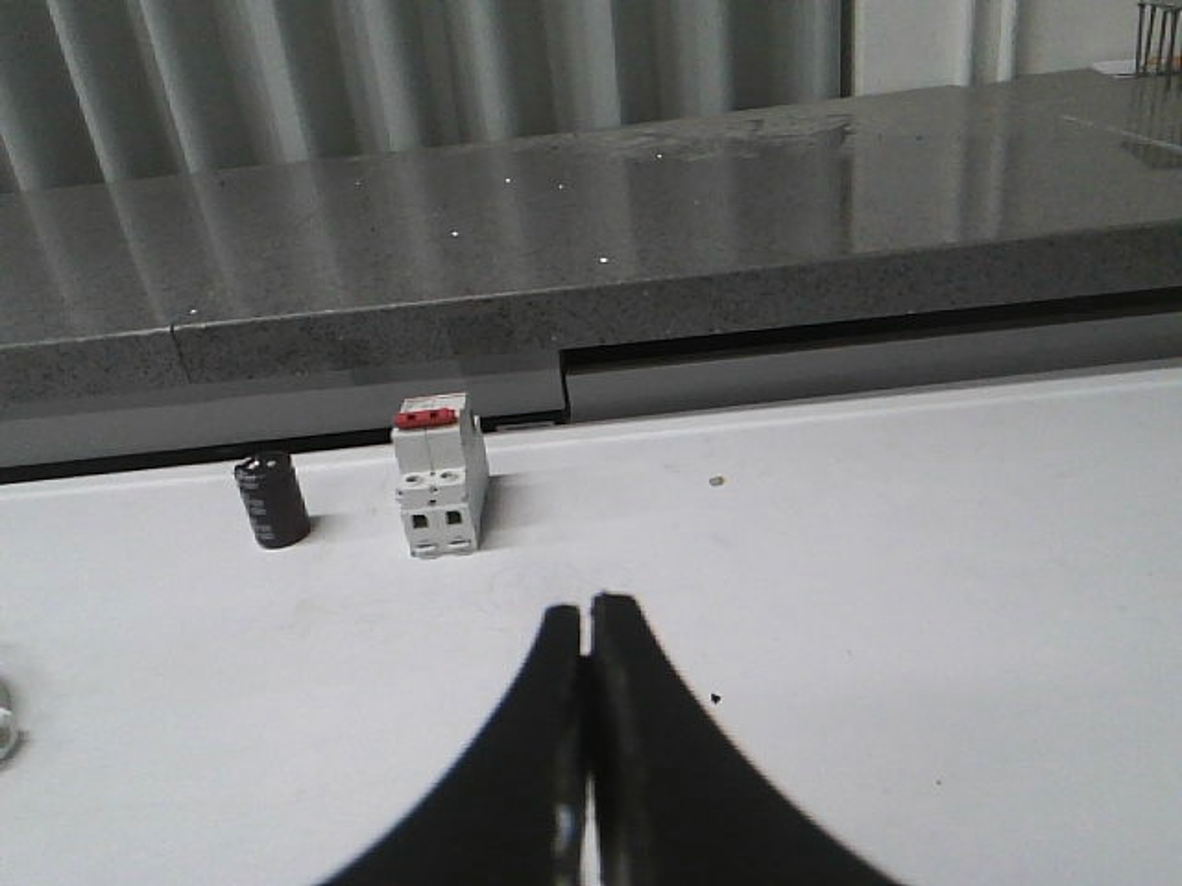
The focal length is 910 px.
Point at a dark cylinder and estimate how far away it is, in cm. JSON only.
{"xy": [268, 484], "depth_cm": 48.0}
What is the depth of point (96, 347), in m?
0.55
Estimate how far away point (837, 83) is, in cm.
101.0
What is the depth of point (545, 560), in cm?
45.9
